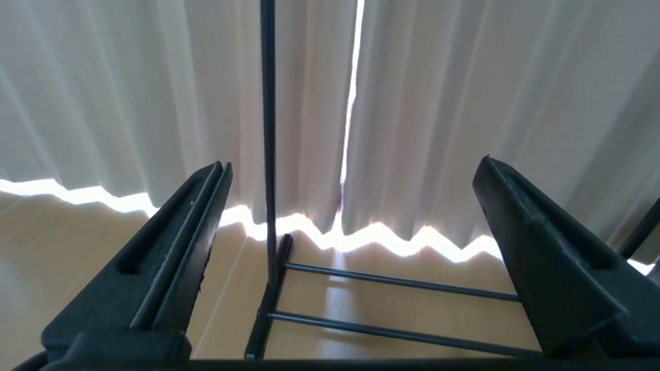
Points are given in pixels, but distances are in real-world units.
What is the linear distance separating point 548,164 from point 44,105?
4.517 feet

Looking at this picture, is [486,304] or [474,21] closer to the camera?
[474,21]

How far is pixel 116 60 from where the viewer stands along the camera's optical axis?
0.834 meters

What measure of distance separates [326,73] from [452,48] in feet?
0.924

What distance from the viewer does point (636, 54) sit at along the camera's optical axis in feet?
2.218

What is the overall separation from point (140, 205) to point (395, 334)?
90.0 cm

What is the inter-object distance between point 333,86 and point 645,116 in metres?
0.702

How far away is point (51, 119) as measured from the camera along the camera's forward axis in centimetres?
97.3

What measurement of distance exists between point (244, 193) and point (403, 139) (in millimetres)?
508

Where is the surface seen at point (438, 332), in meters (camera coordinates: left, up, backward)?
(-0.291, -0.382, -0.858)

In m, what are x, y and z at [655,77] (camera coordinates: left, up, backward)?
(-0.689, 0.223, -0.695)

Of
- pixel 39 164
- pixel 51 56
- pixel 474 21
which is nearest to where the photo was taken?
pixel 474 21

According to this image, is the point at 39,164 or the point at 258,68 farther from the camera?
the point at 39,164

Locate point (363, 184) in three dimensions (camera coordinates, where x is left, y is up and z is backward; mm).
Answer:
(-105, -1, -940)

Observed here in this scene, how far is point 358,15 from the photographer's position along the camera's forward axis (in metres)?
0.716

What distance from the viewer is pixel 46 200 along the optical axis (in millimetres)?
1199

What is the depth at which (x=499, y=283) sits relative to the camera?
0.985 meters

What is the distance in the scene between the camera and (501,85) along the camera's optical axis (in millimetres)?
748

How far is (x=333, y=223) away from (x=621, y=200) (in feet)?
2.525

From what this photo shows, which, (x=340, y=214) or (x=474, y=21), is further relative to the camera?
(x=340, y=214)

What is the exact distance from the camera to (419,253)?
41.76 inches

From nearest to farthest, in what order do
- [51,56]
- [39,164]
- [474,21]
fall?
[474,21] < [51,56] < [39,164]

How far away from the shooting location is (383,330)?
84.7cm
